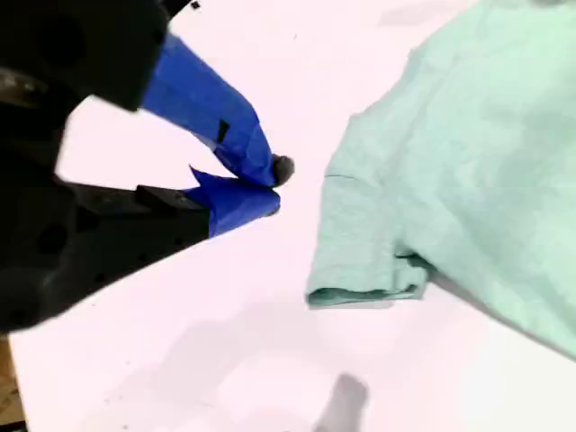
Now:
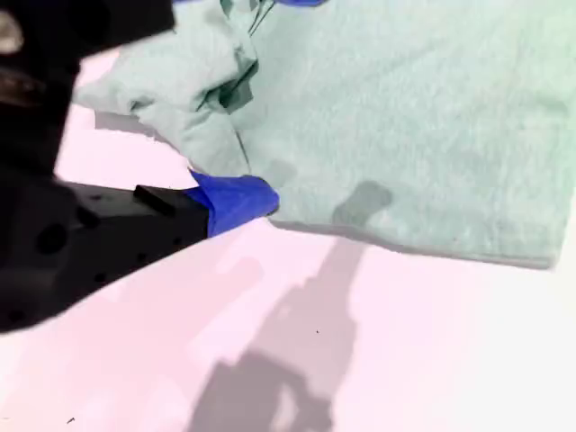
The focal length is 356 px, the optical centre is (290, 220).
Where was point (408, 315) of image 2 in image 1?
out of view
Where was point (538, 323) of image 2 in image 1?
out of view
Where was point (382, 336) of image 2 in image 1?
out of view
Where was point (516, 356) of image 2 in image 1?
out of view
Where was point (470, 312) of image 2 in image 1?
out of view
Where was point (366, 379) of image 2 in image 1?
out of view
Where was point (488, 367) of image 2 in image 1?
out of view
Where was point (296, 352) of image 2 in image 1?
out of view
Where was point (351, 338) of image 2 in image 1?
out of view
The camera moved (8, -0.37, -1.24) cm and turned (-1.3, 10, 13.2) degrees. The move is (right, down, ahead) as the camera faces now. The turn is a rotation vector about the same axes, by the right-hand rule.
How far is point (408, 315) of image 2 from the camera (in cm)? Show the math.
In image 1: out of view, so can't triangulate
Estimated depth ≈ 10.7 cm
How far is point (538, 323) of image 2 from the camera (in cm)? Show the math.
In image 1: out of view, so can't triangulate
Estimated depth ≈ 9.0 cm
